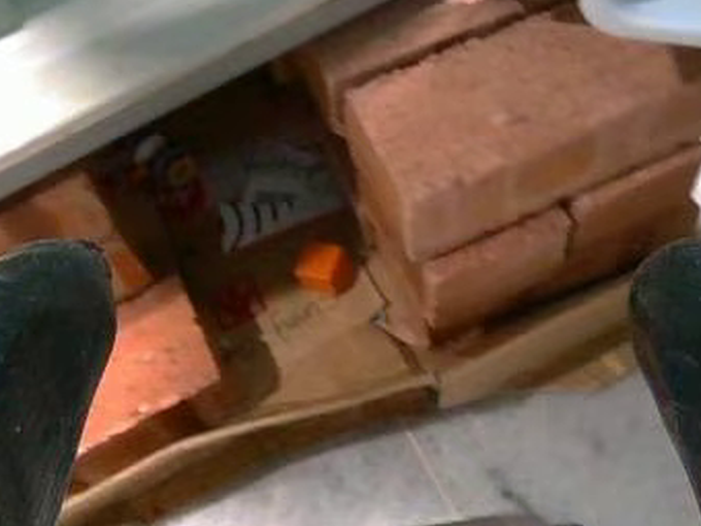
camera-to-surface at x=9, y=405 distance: 2.7 inches
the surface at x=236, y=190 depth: 26.7 inches
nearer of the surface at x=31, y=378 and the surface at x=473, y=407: the surface at x=31, y=378
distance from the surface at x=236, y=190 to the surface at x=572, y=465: 12.8 inches
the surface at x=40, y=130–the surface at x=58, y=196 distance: 2.2 inches
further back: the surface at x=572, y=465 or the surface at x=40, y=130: the surface at x=572, y=465
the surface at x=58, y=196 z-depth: 19.0 inches
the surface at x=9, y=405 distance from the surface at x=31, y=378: 0.2 inches
